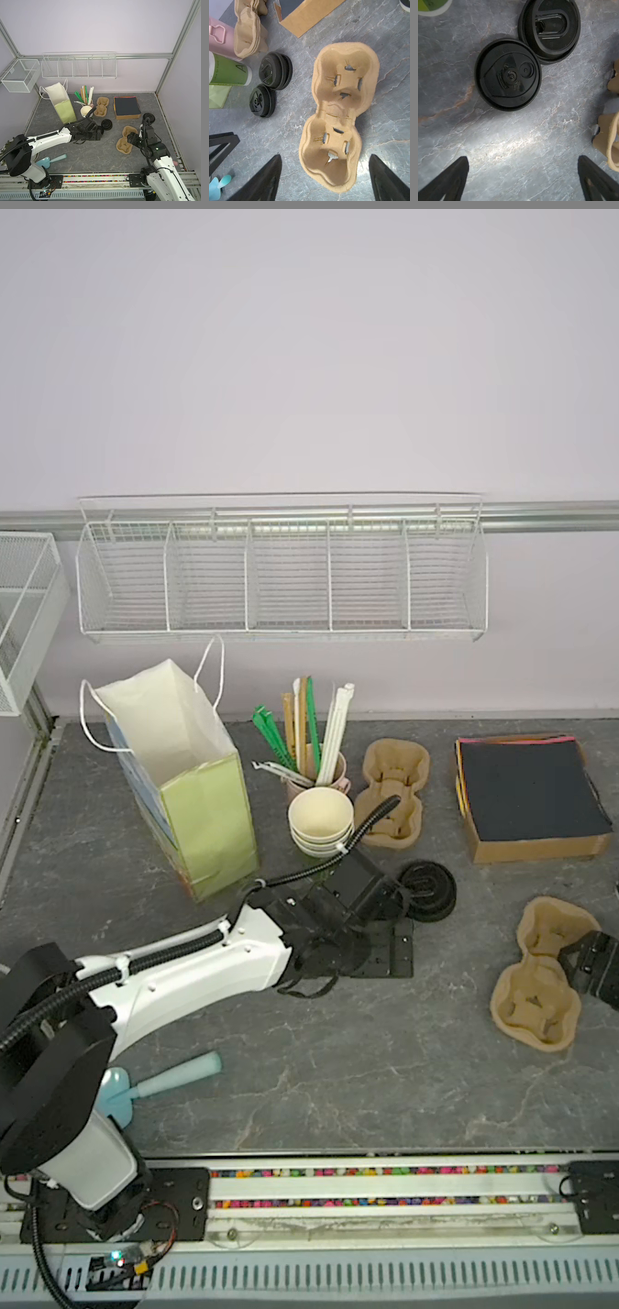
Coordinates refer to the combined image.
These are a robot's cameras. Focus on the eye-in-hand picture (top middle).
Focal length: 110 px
- camera range to the cardboard cup carrier located at (337, 113): 176 mm
- the cardboard cup carrier located at (337, 113) L/R: right
